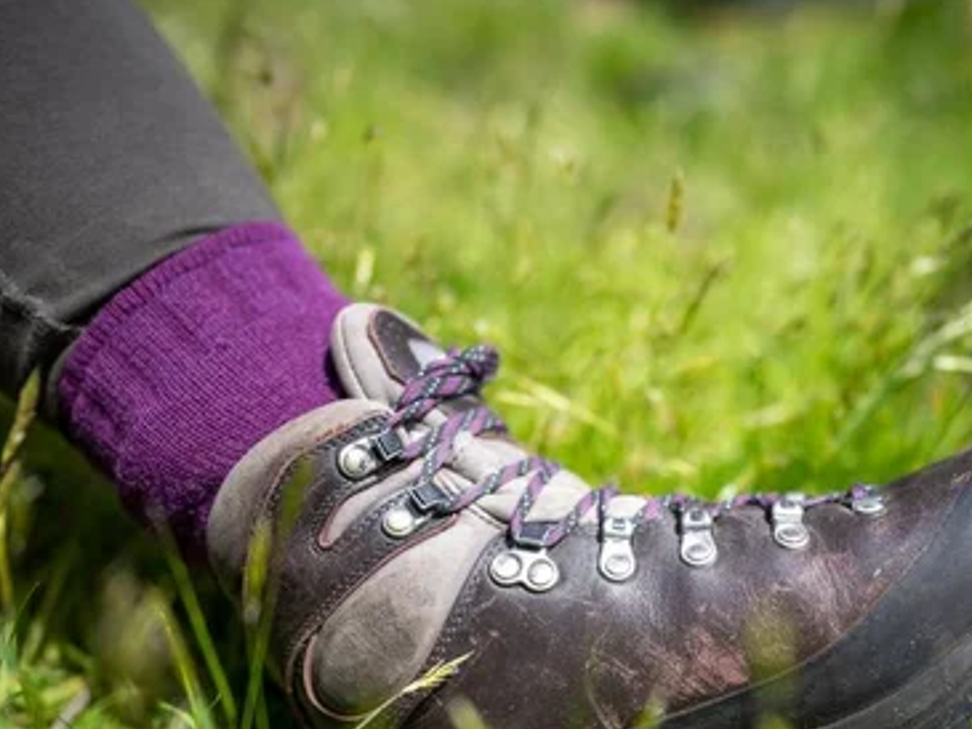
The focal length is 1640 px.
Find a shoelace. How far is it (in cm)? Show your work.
Location: (533, 469)
Endpoints: (390, 421), (874, 496)
Size in the image = sqrt((874 - 390)^2 + (496 - 421)^2) = 490 px
True size ≈ 17.0 cm
Depth = focal length * true size / size in the image = 1640 * 17.0 / 490 = 56.9 cm
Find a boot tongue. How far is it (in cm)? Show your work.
Location: (384, 379)
Endpoints: (339, 317), (557, 517)
Size in the image = sqrt((557 - 339)^2 + (517 - 317)^2) = 296 px
True size ≈ 10.3 cm
Depth = focal length * true size / size in the image = 1640 * 10.3 / 296 = 57.1 cm
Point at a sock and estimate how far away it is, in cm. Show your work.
Location: (201, 371)
Endpoints: (110, 477), (302, 246)
Size in the image = sqrt((302 - 110)^2 + (477 - 246)^2) = 300 px
True size ≈ 10.5 cm
Depth = focal length * true size / size in the image = 1640 * 10.5 / 300 = 57.4 cm
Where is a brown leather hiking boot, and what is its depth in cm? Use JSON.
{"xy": [624, 610], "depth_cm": 55.2}
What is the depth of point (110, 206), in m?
0.579
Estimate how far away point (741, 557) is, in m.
0.562
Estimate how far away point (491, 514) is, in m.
0.561
